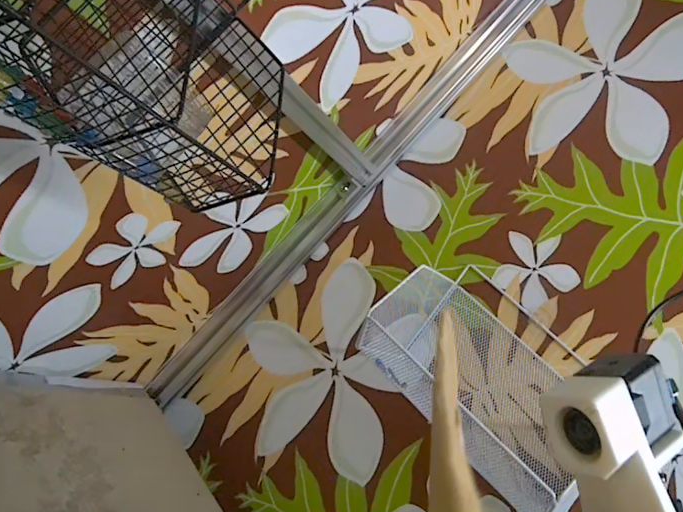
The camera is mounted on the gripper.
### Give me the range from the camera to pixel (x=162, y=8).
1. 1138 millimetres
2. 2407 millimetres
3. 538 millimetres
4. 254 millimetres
3

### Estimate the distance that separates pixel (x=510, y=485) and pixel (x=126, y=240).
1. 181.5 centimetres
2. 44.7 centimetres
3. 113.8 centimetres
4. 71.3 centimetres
2

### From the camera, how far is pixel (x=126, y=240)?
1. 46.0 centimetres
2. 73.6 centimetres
2

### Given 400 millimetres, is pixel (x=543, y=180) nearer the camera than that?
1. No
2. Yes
1

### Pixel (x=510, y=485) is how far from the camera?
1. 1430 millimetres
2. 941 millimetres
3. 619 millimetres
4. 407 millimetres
3

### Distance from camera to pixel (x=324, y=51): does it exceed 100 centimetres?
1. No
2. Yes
1

